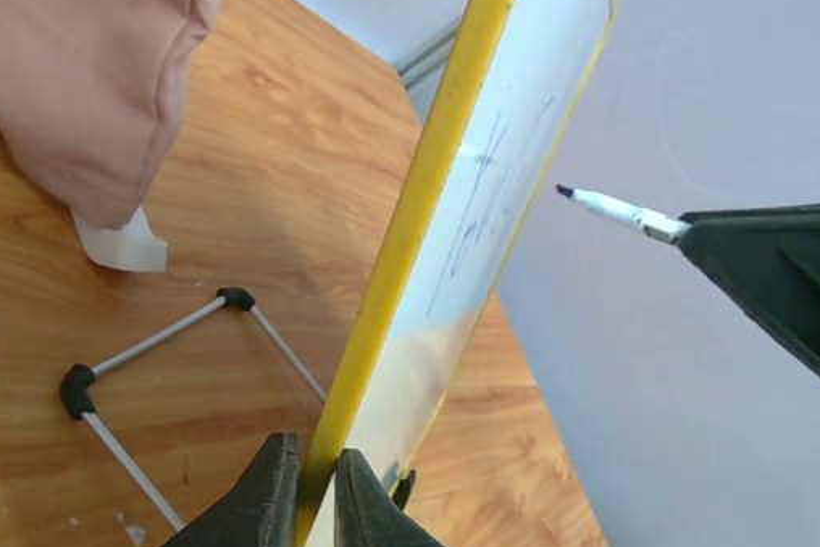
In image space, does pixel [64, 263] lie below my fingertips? No.
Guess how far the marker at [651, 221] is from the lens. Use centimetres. Roughly 27.4 cm.
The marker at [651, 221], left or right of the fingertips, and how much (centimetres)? 12.9 cm right.
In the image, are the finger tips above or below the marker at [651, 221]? Below.
